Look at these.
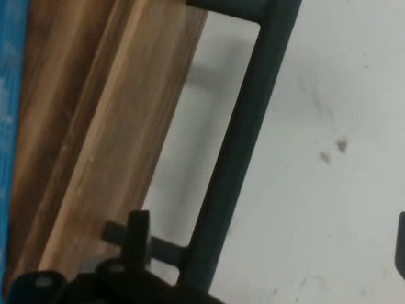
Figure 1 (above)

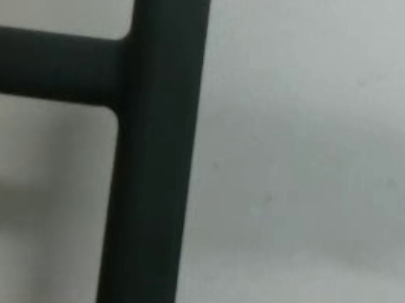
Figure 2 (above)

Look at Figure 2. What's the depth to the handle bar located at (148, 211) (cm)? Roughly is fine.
16 cm
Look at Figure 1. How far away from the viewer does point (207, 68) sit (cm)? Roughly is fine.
34 cm
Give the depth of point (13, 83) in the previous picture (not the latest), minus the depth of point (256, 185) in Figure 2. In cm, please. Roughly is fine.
-6 cm
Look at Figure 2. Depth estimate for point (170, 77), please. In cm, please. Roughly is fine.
16 cm
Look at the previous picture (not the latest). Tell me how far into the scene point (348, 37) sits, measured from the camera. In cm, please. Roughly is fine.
33 cm
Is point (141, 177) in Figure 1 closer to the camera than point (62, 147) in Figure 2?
no
